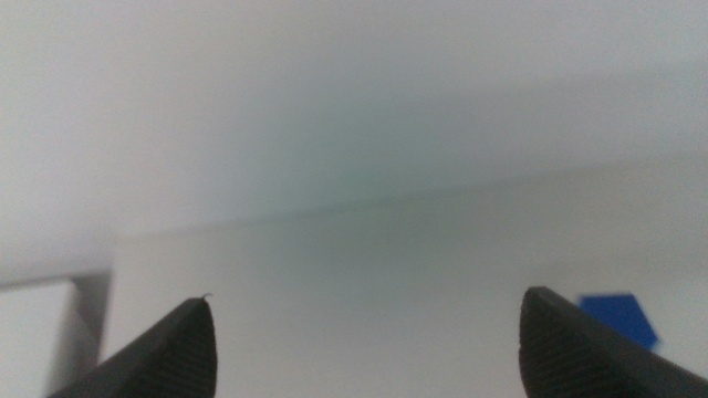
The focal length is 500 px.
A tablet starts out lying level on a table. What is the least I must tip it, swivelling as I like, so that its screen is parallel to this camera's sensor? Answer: 47°.
